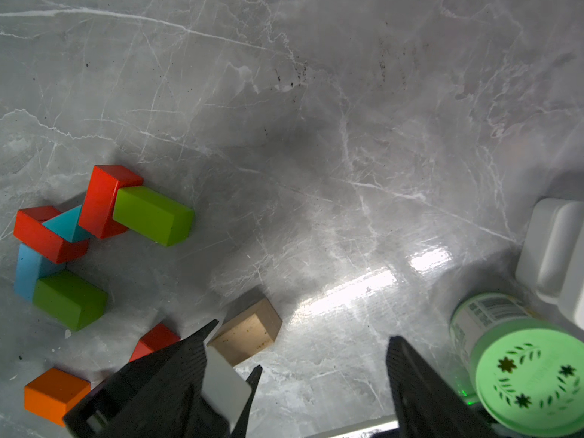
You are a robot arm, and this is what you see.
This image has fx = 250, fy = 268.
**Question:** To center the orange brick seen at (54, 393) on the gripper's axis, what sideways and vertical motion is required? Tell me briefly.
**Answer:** The gripper should go 272 millimeters left and 224 millimeters down.

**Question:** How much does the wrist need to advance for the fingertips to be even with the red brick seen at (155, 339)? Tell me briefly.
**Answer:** The red brick seen at (155, 339) is 110 millimeters ahead.

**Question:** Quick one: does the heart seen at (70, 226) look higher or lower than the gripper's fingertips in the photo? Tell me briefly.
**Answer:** In the photo, the heart seen at (70, 226) appears higher than the gripper's fingertips.

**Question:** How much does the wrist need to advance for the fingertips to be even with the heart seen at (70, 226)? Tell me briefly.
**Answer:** The heart seen at (70, 226) is 152 millimeters ahead.

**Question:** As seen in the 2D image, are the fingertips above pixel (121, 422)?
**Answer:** Yes.

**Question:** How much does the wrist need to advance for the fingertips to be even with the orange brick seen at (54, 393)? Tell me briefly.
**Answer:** The orange brick seen at (54, 393) is 109 millimeters ahead.

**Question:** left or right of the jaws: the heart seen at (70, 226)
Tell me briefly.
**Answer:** Easy: left.

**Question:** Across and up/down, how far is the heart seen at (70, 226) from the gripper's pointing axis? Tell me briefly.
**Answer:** Move 215 millimeters left and 37 millimeters down.

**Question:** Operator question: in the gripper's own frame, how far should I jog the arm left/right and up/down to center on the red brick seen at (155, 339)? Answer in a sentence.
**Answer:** It's 133 millimeters left and 137 millimeters down in the gripper's frame.

